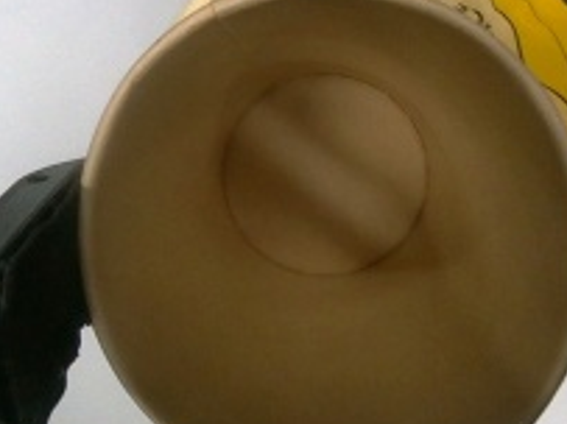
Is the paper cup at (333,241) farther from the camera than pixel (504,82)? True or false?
True
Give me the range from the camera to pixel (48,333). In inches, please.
3.1 inches
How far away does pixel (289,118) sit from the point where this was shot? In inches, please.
6.1 inches
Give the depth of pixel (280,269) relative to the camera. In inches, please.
6.3 inches
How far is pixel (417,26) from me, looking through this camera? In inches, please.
3.0 inches
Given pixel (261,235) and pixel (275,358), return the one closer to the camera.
Pixel (275,358)
